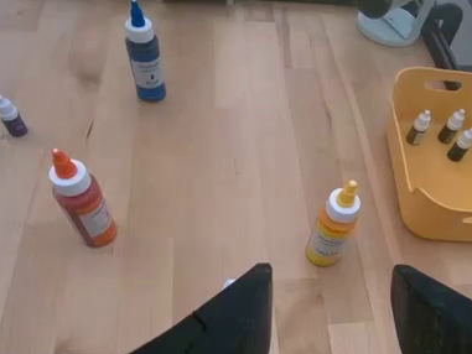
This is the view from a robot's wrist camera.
A speaker who always confuses left and right asks for 'the left one' of the orange bottle at (x=76, y=187) and the yellow bottle at (x=337, y=218) in this picture. Which do they actually want, the orange bottle at (x=76, y=187) or the yellow bottle at (x=337, y=218)?
Answer: The yellow bottle
Sliding the orange bottle at (x=76, y=187) straight sideways out of the frame, which way is the longer trip, right or left?
Answer: Right
